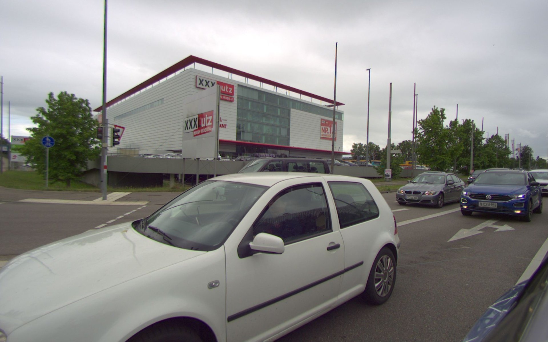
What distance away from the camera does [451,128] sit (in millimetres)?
40543

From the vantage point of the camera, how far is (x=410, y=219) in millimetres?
8493

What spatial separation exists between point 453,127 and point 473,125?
14974mm

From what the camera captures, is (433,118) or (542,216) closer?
(542,216)

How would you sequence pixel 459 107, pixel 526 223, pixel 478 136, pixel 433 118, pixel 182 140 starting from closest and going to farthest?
1. pixel 526 223
2. pixel 182 140
3. pixel 433 118
4. pixel 459 107
5. pixel 478 136

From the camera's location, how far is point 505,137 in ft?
256

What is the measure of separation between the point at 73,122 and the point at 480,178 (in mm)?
28557

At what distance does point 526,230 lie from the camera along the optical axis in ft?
23.2

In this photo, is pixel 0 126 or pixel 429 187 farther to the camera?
pixel 0 126

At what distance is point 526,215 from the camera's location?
27.9 ft

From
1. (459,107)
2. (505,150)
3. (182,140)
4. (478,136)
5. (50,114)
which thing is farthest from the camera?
(505,150)

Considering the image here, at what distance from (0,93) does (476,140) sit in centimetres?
7146

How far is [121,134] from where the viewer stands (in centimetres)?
1342

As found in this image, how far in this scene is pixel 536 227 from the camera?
7500mm

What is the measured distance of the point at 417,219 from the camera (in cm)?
863

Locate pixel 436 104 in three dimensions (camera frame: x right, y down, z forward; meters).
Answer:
(24.78, -9.05, 42.28)

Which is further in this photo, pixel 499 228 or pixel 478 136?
pixel 478 136

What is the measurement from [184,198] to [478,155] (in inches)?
2437

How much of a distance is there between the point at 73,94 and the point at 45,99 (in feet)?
7.88

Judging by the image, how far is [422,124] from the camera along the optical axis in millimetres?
42982

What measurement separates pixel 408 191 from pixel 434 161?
35017 mm

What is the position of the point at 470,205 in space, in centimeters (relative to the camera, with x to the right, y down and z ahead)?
(648, 118, 917)

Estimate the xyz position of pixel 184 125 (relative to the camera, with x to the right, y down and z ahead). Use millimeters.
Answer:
(-6156, -2932, 20292)
